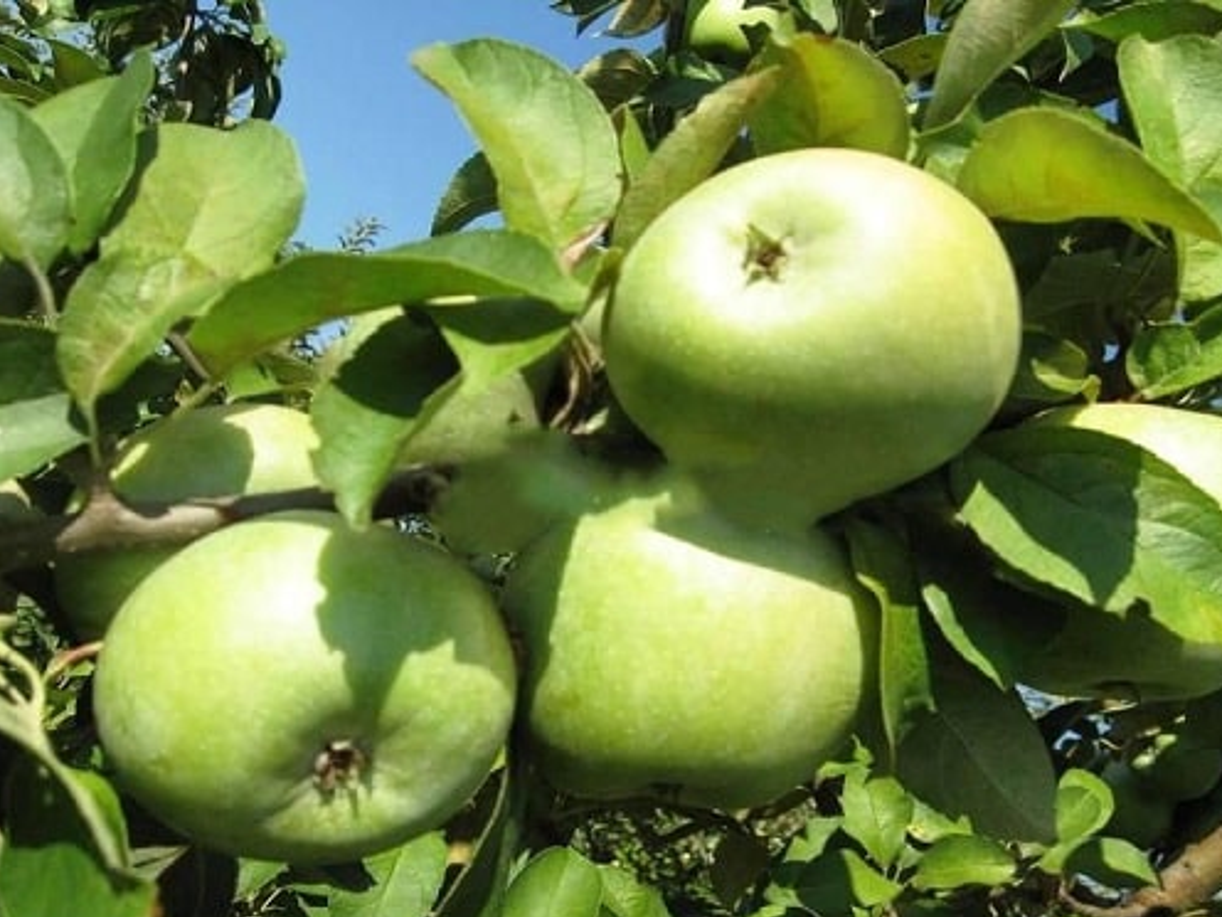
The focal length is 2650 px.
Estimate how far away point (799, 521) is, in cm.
55.9
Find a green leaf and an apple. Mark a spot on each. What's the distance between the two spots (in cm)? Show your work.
Green leaf: at (380, 289), depth ≈ 52.0 cm
Apple: at (306, 688), depth ≈ 52.5 cm
Offset in the image plane ≈ 8.0 cm
Depth offset = 52.5 - 52.0 = 0.5 cm
Distance = sqrt(offset in the image plane^2 + depth offset^2) = sqrt(8.0^2 + 0.5^2) = 8.0 cm
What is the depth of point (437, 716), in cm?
53.5
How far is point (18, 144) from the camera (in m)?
0.59
